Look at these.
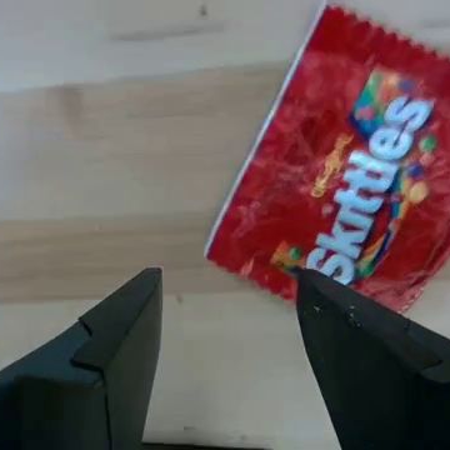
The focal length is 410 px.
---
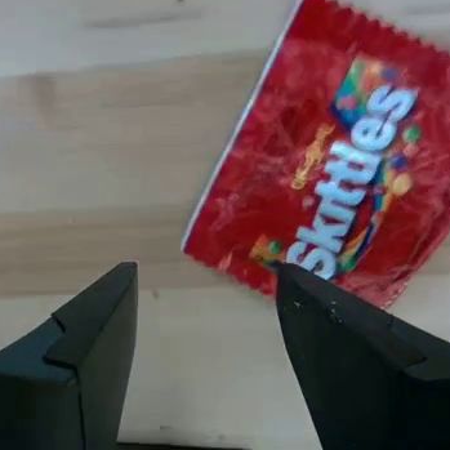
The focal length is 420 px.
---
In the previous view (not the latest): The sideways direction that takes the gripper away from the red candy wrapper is left.
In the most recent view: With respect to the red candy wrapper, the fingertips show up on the left side of the frame.
